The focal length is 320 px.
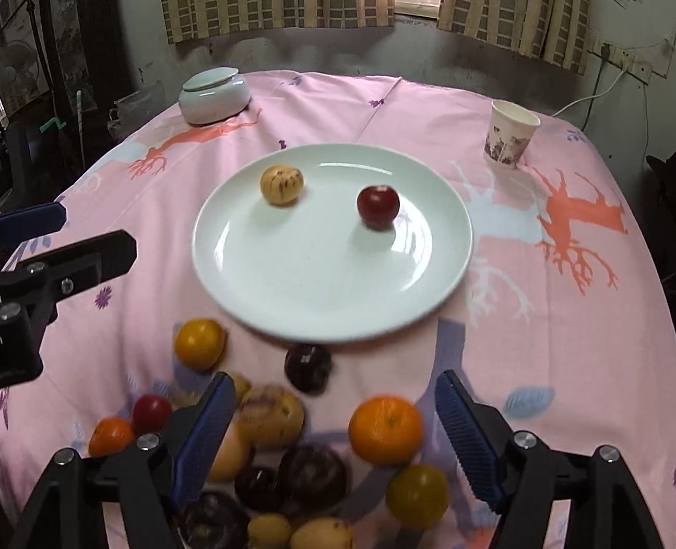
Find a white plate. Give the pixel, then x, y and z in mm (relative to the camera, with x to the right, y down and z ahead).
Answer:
[289, 286], at (-40, 10, 268)

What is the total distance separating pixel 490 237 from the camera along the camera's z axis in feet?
0.99

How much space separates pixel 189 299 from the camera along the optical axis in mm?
269

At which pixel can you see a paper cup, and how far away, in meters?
[507, 138], 0.350 meters

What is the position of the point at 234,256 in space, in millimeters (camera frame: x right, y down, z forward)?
(-96, -17, 288)

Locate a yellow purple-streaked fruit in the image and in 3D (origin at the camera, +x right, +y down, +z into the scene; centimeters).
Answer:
(282, 185), at (-5.5, -8.9, 30.9)

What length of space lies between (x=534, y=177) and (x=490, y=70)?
0.76m

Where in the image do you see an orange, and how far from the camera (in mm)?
(384,428), 165 mm

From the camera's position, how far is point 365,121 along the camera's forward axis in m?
0.47

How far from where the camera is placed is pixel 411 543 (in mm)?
143

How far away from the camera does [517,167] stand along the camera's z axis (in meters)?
0.39

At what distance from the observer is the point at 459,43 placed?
2.628 feet

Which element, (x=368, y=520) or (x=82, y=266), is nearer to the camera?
(x=82, y=266)

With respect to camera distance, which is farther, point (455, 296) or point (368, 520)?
point (455, 296)

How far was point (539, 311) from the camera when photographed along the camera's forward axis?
240 mm

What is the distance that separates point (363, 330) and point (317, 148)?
0.794ft

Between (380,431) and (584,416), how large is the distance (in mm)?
168

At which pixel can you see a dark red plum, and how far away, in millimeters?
(378, 206), 286 millimeters

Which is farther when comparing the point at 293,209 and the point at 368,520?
the point at 293,209

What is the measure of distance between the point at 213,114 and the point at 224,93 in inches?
1.71

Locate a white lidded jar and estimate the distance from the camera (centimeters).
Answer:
(215, 96), 47.3 centimeters

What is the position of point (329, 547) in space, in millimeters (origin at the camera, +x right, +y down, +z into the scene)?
(-5, 142, 123)

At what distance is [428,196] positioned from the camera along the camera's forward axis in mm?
318
